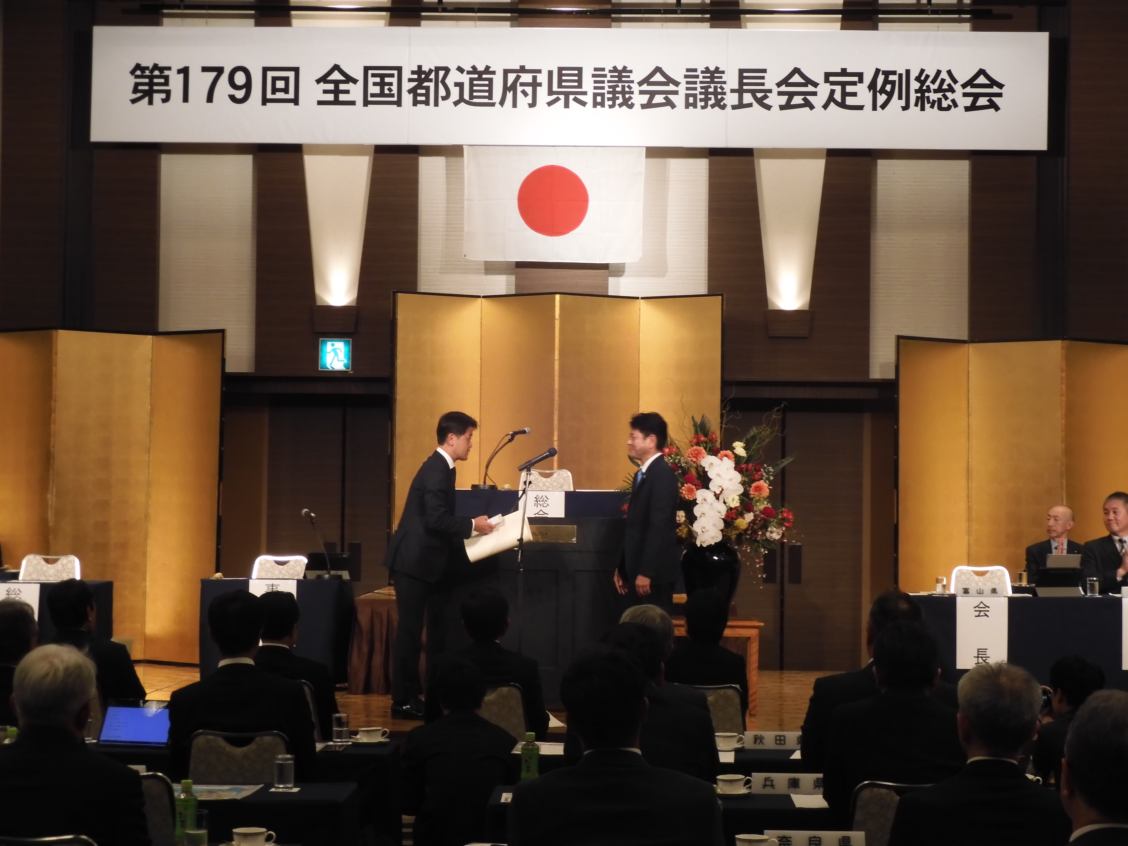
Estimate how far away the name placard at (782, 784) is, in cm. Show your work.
Opposite edges: (751, 783), (823, 784)
Physical size ≈ 23.0 cm
Size in the image = √((823 - 751)² + (784 - 783)²) = 72 px
Focal length ≈ 2280 px
Depth = focal length · physical size / size in the image = 2280 · 23.0 / 72 = 728.3 cm
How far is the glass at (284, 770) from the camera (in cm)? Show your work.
Opposite edges: (284, 754), (284, 791)
Physical size ≈ 12.6 cm
Size in the image = 791 - 754 = 37 px
Depth = focal length · physical size / size in the image = 2280 · 12.6 / 37 = 776.4 cm
